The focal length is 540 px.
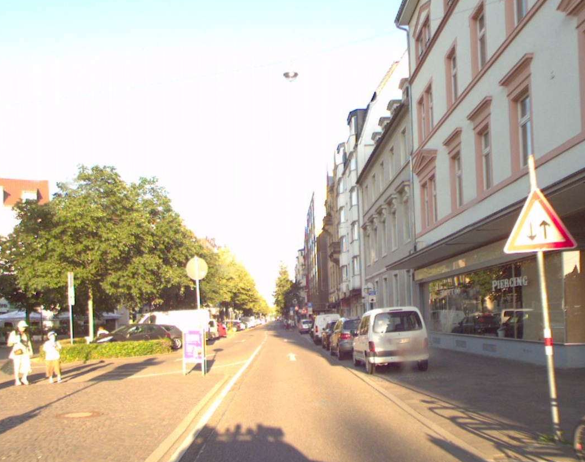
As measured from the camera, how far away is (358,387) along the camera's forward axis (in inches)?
469

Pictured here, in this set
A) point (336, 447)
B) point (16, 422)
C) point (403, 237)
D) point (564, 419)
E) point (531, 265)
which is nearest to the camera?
point (336, 447)

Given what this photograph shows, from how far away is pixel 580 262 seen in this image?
1286cm

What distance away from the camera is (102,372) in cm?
1627

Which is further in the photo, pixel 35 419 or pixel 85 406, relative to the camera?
pixel 85 406

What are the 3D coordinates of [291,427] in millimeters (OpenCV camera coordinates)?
(-30, 2796, 7430)

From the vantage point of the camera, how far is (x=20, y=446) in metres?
6.33

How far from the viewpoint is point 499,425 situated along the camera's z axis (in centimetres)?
719

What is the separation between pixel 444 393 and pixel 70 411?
273 inches

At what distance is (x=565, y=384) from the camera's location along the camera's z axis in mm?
10236

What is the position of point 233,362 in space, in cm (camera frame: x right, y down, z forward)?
(-231, 491, 1977)

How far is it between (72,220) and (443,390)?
19.3m

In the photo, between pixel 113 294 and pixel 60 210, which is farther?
pixel 113 294

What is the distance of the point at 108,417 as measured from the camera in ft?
26.8

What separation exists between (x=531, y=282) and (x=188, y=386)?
9496mm

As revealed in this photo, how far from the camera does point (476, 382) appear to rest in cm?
1141

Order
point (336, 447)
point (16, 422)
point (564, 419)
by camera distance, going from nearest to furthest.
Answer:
point (336, 447)
point (564, 419)
point (16, 422)

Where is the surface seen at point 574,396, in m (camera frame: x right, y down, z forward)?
(4.73, 2.78, 8.92)

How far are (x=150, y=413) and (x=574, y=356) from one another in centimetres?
976

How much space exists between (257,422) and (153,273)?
73.4 ft

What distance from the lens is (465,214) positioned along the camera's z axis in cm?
1965

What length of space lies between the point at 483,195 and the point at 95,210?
58.4ft

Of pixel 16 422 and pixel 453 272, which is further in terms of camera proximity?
pixel 453 272
